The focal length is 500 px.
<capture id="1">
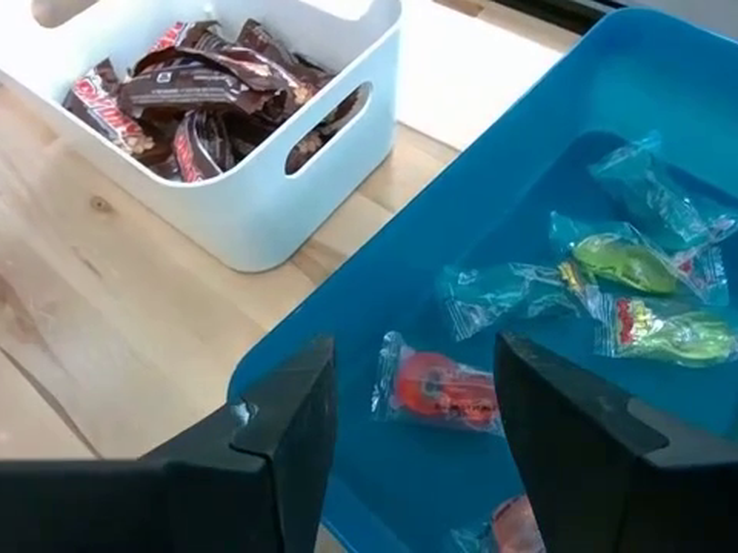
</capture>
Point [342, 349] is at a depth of 8.1 inches.
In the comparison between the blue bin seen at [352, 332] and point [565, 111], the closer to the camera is the blue bin seen at [352, 332].
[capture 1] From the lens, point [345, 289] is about 7.1 inches away.
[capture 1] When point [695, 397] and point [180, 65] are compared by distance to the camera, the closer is point [695, 397].
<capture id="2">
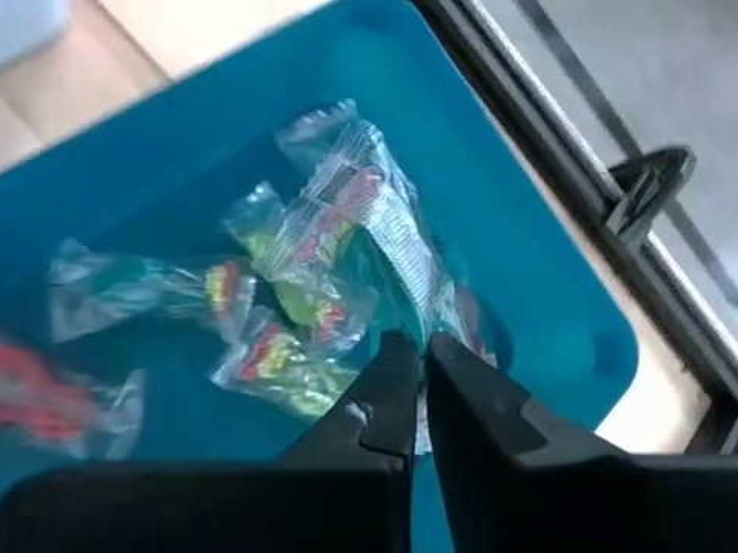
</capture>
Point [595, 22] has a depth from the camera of 60.8 inches.
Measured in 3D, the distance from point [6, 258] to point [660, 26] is 80.0 inches.
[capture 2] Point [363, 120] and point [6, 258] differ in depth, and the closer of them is point [6, 258].
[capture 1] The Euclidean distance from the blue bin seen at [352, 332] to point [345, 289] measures 1.2 inches.
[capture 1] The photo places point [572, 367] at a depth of 3.5 inches.
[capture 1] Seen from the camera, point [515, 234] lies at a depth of 9.7 inches.
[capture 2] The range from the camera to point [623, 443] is 10.8 inches.
